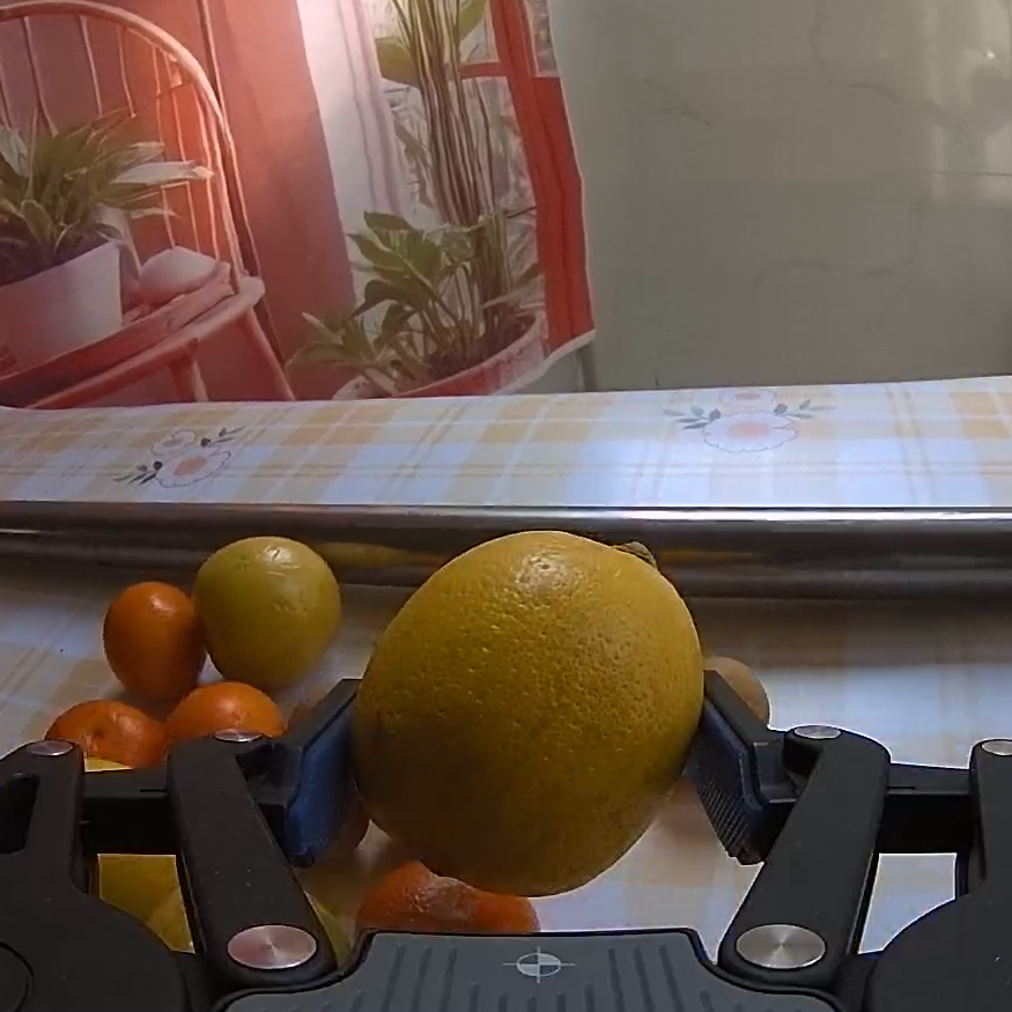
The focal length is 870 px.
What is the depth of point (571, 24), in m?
1.140
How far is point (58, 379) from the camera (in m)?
0.719
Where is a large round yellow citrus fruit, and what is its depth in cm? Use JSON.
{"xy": [532, 693], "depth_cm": 10.5}
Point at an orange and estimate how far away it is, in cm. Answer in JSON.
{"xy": [153, 630], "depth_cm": 25.1}
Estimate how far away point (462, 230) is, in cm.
102.4
